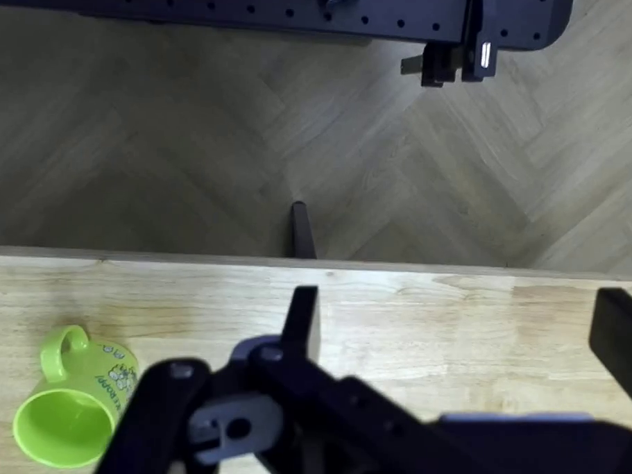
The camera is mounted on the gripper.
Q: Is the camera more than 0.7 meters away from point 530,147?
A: Yep
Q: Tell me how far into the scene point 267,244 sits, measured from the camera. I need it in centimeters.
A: 127.5 centimeters
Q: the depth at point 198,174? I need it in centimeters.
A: 121.1 centimeters
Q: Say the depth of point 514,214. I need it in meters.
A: 1.302 meters
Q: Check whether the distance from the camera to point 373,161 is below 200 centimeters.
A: Yep
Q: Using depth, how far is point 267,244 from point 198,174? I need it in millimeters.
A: 231 millimeters
